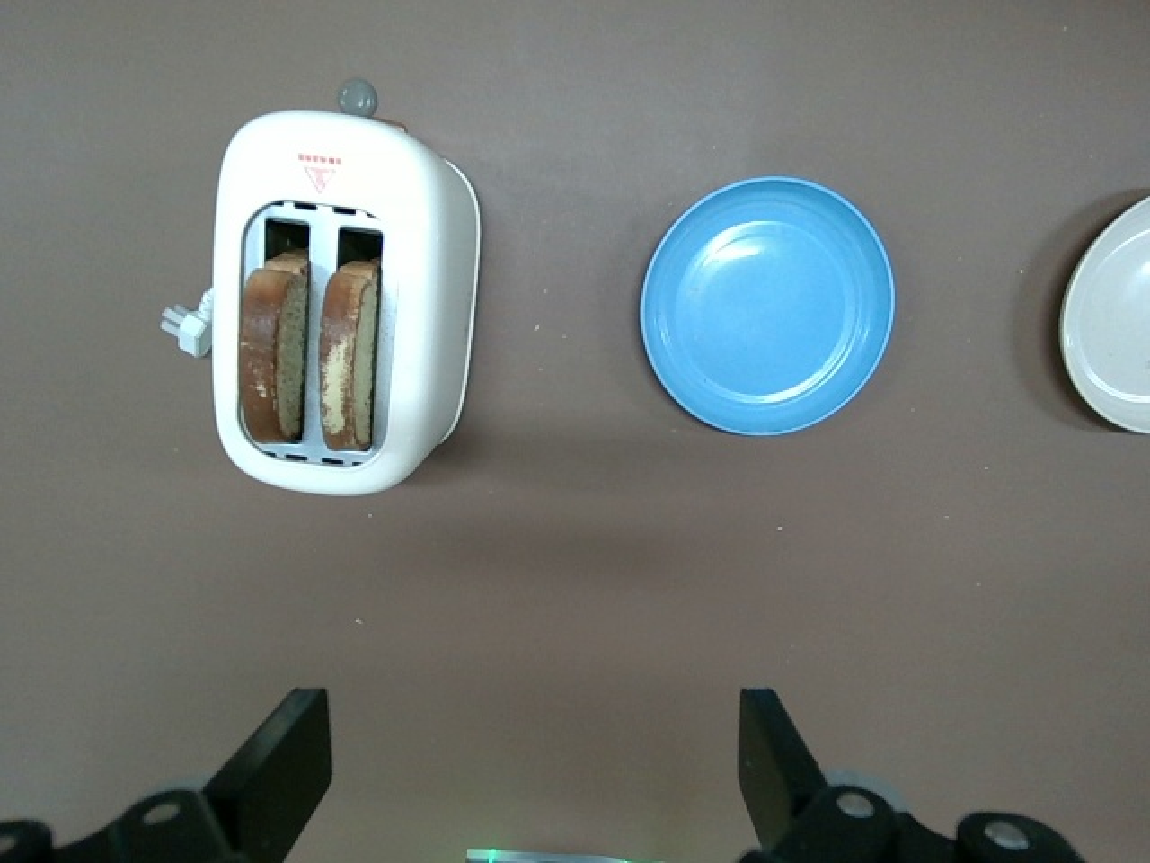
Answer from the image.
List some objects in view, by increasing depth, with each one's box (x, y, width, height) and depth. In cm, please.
bread slice: [320, 261, 59, 190]; 35.9 cm
bread slice: [239, 250, 70, 192]; 36.2 cm
white toaster: [210, 111, 270, 383]; 40.6 cm
blue plate: [641, 176, 254, 259]; 55.1 cm
white plate: [1060, 198, 90, 235]; 55.6 cm

